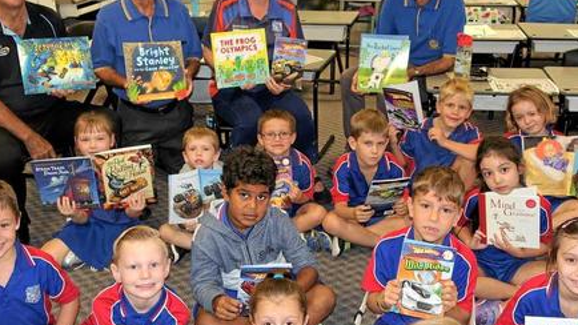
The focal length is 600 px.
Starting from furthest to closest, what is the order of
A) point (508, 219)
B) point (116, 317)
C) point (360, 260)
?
point (360, 260)
point (508, 219)
point (116, 317)

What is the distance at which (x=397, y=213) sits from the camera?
3.59 metres

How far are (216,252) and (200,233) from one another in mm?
109

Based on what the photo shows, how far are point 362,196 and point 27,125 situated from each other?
85.5 inches

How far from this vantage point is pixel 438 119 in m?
3.75

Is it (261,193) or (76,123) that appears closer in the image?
(261,193)

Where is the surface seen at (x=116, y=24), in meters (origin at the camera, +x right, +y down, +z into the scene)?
(-1.17, -0.93, 4.05)

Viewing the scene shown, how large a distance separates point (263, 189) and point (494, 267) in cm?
135

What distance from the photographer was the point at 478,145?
11.0 ft

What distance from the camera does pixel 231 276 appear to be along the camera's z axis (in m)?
2.70

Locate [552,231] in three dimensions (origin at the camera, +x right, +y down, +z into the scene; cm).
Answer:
(134, 35, 303)

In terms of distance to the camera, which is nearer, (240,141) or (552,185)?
(552,185)

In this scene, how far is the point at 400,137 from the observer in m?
3.94

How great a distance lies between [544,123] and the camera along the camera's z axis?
345 cm

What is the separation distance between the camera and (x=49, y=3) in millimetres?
6369

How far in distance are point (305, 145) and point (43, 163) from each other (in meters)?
1.88

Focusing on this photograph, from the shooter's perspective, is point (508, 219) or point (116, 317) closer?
point (116, 317)

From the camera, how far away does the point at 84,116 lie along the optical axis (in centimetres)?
359

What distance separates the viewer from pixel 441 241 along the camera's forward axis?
2.46 m

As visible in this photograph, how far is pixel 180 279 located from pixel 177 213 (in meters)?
0.38

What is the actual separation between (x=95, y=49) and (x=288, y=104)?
1381mm

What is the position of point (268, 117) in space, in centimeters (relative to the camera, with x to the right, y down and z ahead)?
(-12, -27, 361)

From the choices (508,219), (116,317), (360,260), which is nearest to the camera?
(116,317)
